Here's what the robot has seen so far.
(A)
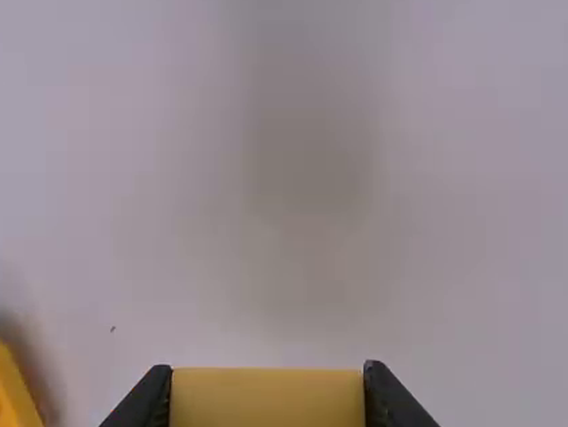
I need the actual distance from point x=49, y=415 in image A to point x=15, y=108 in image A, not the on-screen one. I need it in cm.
Just about 10.5 centimeters.
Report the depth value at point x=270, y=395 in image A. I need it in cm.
The depth is 8.8 centimeters.
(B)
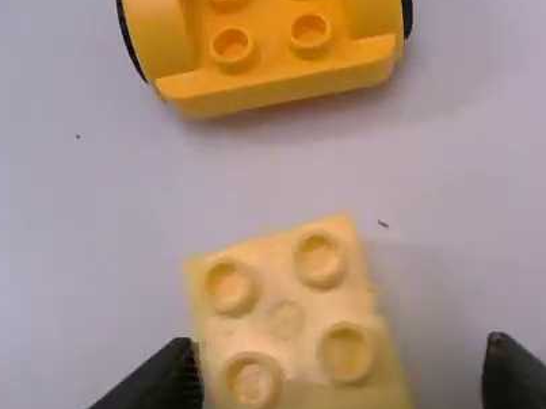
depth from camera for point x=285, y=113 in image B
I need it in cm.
I'd say 12.7 centimeters.
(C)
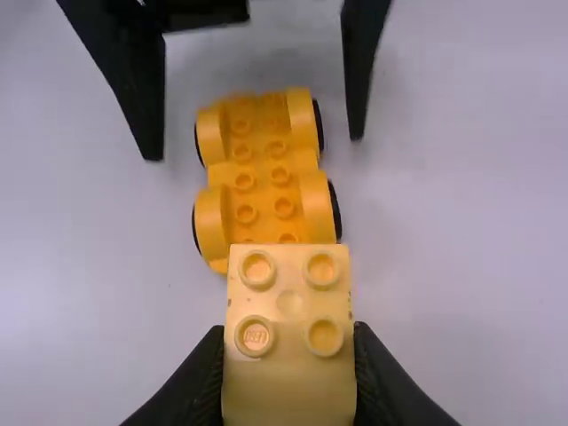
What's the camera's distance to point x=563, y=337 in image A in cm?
Around 16.5 centimeters.
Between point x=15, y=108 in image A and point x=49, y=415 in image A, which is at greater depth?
It would be point x=49, y=415 in image A.
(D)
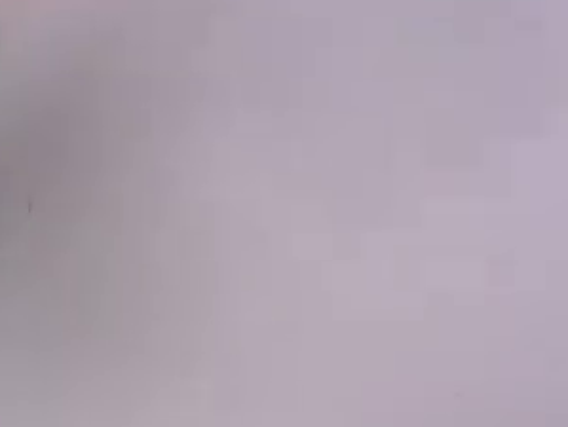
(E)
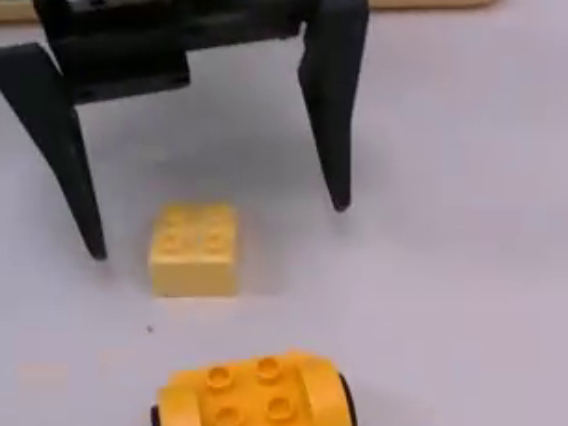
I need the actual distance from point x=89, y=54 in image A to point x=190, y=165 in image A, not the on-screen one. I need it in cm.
They're about 3.8 centimeters apart.
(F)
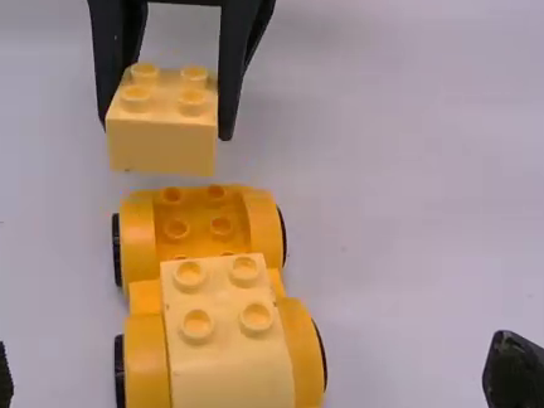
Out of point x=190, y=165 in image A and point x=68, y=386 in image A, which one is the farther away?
Point x=68, y=386 in image A sits farther back.
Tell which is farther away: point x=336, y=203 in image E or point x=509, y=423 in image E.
Point x=336, y=203 in image E is deeper.
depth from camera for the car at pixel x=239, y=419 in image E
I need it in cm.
It's 21.8 centimeters away.
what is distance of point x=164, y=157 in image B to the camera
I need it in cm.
The camera is 12.9 centimeters from point x=164, y=157 in image B.
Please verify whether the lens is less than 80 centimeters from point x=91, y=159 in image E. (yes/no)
Yes.
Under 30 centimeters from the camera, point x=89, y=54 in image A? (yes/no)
Yes.
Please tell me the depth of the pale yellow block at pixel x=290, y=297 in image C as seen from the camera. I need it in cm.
About 8.7 centimeters from the camera.
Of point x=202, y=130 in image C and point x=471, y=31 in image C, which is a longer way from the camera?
Point x=471, y=31 in image C.
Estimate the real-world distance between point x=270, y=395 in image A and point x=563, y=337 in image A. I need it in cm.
It comes to 11.7 centimeters.
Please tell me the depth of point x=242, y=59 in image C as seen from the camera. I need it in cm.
Point x=242, y=59 in image C sits about 22.2 centimeters away.
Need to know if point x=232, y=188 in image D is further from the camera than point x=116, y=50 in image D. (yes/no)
No.
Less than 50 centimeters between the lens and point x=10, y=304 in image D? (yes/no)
Yes.
